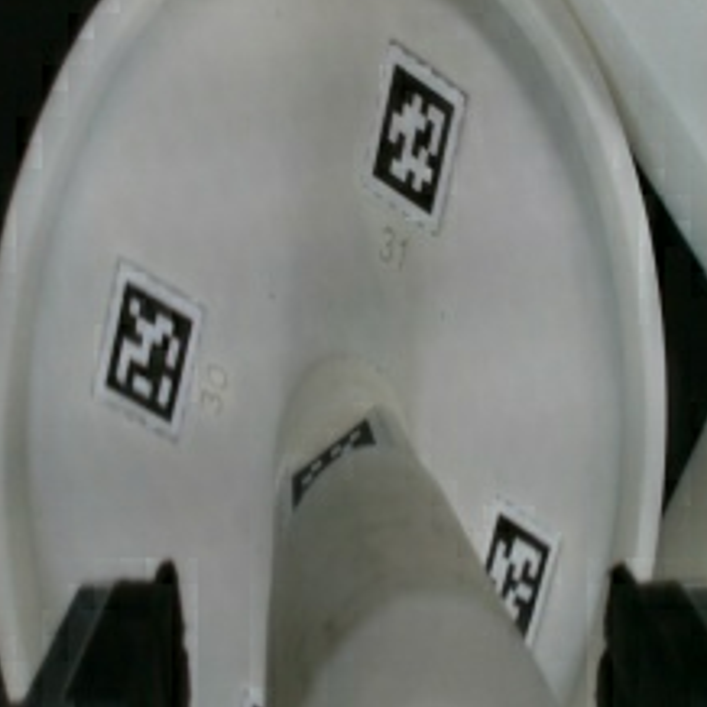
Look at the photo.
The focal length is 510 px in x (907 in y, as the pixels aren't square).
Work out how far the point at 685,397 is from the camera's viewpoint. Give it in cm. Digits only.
17.6
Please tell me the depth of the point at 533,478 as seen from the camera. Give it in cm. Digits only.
17.2
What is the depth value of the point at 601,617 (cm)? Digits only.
17.7
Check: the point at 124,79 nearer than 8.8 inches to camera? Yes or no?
Yes.
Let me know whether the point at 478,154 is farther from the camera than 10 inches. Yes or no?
No.
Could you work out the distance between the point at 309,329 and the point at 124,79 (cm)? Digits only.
6.6
